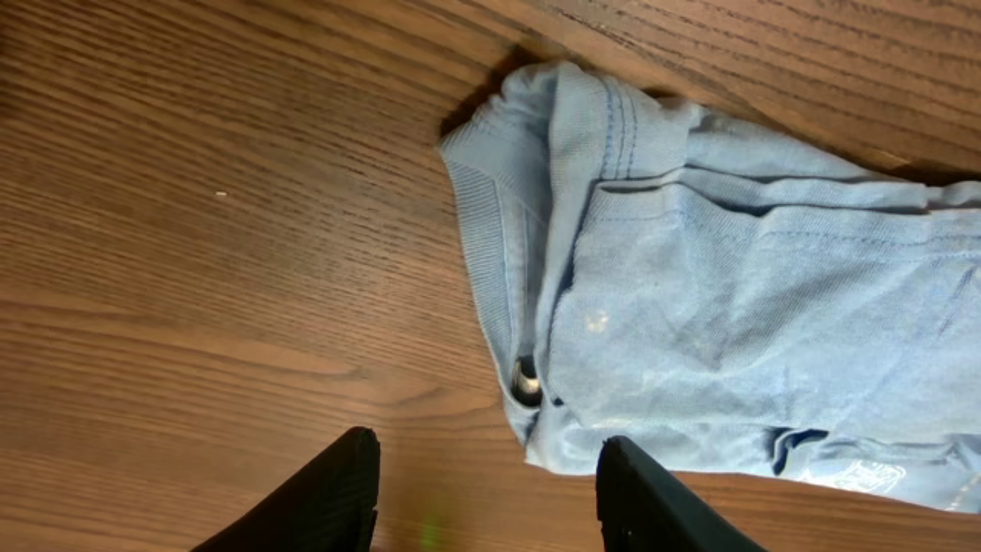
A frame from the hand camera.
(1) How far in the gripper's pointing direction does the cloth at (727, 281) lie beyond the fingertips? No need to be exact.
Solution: 3in.
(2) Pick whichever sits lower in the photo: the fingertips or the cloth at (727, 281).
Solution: The fingertips.
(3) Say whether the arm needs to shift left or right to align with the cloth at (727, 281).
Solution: Right.
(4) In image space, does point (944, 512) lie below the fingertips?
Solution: Yes.
